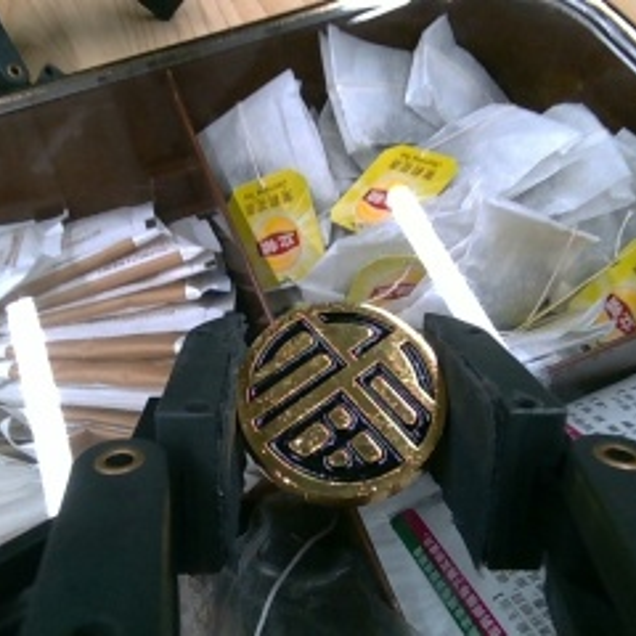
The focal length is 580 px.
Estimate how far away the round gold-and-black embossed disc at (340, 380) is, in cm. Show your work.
Actual size ≈ 3.1 cm
Edge pixels: (340, 303), (340, 499)
Apparent size = 499 - 303 = 196 px
Depth = focal length · actual size / apparent size = 580 · 3.1 / 196 = 9.2 cm
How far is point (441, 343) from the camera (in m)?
0.089
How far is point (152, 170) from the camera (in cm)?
19.7
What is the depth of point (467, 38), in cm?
19.3
